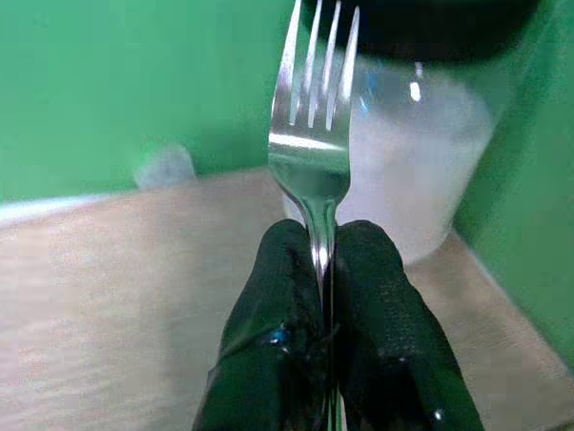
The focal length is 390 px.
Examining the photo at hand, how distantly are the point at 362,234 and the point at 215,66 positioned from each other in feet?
0.65

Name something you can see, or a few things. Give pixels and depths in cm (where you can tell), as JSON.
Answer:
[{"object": "silver fork", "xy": [312, 134], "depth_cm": 10.9}, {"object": "jar", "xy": [417, 174]}]

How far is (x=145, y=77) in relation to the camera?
0.785ft

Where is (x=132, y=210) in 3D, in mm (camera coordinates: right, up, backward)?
(-115, 4, -288)

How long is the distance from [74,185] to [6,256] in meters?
0.06

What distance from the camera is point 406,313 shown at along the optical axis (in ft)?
0.20

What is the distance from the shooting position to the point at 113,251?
264 millimetres

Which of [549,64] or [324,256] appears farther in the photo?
[549,64]

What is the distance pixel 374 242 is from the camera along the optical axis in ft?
0.25

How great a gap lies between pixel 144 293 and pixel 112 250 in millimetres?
44

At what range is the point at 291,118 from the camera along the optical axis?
0.11 m

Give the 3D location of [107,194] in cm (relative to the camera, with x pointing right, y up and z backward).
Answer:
(-13.7, 1.6, -29.6)

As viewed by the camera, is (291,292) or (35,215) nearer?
(291,292)

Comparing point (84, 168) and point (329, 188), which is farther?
point (84, 168)

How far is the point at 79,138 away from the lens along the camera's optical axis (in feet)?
0.85

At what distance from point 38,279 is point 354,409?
25.3cm

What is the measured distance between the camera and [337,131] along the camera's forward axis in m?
0.11

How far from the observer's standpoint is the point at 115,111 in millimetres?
251
